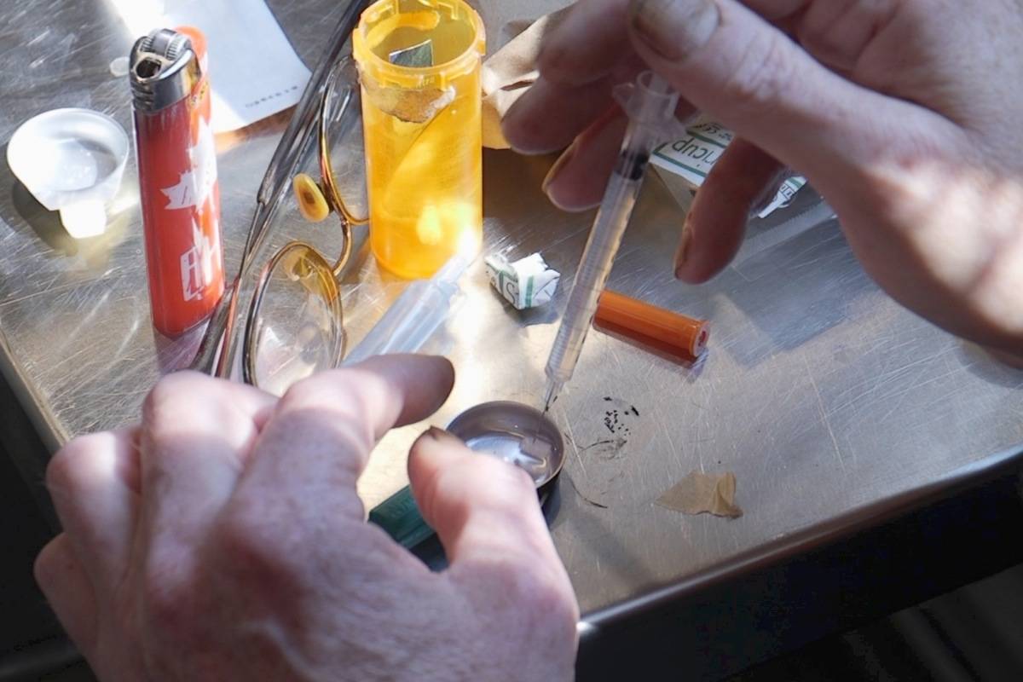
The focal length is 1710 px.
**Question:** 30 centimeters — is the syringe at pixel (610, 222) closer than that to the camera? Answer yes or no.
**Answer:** No.

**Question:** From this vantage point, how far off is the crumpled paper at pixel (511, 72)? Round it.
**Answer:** 51 centimeters.

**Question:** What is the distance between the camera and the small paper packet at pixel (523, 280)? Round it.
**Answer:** 49 centimeters.

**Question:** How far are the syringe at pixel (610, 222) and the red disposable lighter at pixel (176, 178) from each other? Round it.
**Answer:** 12 centimeters.

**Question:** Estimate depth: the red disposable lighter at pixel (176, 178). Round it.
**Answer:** 45 centimeters.

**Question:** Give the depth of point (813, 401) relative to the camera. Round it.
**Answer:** 48 centimeters.

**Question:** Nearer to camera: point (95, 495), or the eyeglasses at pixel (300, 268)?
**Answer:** Point (95, 495).

